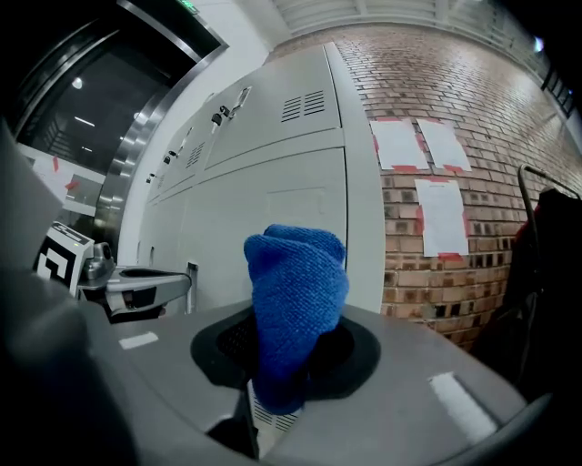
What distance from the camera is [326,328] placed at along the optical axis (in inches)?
2.14

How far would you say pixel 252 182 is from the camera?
0.551 feet

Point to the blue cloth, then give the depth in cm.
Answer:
[296,300], 5.7 cm

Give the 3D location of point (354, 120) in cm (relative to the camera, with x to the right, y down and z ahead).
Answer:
(7.2, -12.6, 12.4)

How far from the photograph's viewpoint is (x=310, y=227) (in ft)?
0.408

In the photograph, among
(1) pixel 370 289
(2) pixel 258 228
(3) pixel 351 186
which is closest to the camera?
(1) pixel 370 289

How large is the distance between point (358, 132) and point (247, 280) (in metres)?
0.202

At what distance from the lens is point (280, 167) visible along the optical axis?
0.153 meters

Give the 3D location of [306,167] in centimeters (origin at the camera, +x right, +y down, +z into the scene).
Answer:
(1.6, -6.8, 13.9)

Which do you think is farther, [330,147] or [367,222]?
[330,147]

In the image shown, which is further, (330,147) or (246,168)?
(246,168)

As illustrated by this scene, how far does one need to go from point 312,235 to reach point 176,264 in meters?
0.289

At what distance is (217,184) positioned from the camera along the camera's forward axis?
20.3 centimetres

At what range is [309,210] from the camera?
128 mm

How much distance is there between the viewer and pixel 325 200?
4.85 inches

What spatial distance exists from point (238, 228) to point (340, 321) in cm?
14.4

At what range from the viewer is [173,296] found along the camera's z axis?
133mm

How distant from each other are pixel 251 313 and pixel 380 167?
0.649 meters
